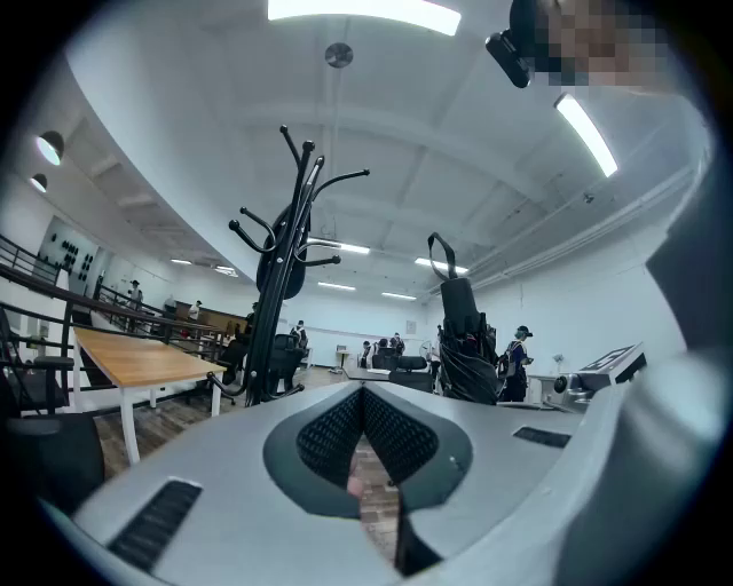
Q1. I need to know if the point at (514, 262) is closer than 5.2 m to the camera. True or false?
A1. True

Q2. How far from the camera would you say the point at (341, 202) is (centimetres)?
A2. Approximately 296.2 cm

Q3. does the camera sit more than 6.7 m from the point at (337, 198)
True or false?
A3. False

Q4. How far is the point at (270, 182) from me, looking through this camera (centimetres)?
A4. Approximately 243.6 cm

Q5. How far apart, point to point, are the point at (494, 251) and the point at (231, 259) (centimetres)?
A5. Approximately 549.8 cm

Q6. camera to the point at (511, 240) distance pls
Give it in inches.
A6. Approximately 118.8 in

